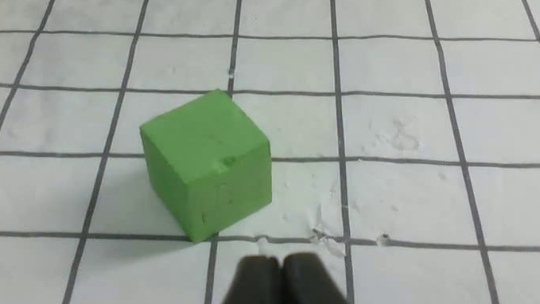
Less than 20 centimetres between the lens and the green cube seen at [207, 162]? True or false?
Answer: false
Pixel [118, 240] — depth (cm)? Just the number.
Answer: 27
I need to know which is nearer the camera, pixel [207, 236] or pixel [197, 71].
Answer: pixel [207, 236]
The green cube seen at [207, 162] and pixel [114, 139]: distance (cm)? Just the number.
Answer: 7
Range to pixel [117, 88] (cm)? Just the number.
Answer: 33
